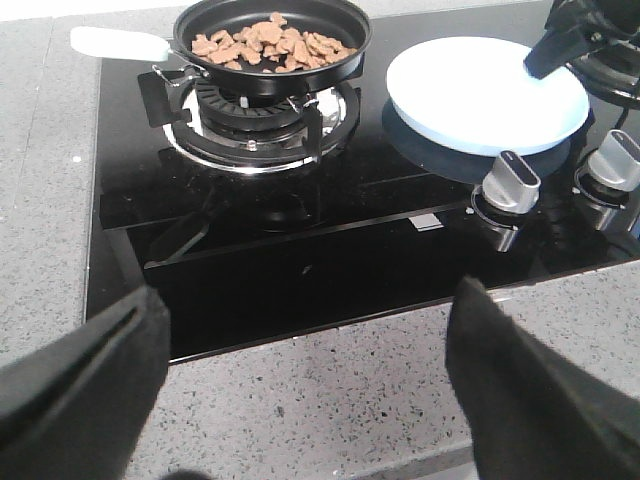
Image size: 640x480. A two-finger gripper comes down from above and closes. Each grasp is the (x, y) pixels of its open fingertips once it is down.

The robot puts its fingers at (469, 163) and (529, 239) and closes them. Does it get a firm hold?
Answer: Yes

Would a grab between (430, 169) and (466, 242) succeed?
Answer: No

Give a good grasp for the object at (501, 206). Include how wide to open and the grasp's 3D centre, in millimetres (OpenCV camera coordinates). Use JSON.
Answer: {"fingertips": [[477, 164], [526, 234]], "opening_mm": 80, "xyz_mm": [139, -16, 382]}

